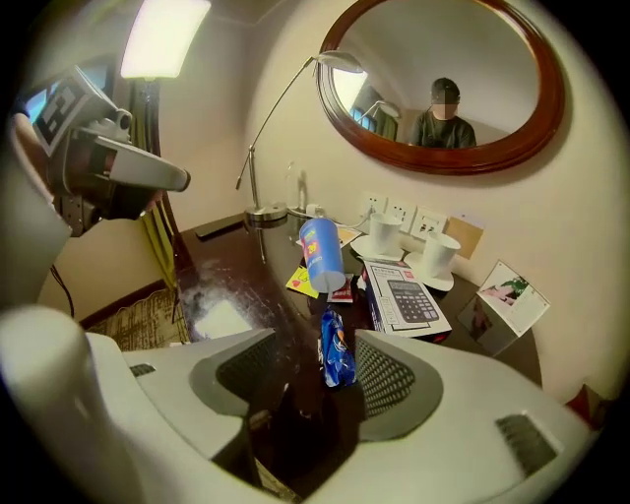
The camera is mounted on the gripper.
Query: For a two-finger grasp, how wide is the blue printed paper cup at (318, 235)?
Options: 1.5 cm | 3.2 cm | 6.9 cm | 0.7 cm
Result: 6.9 cm
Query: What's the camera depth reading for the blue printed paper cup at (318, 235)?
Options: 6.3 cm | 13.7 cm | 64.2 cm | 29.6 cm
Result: 29.6 cm
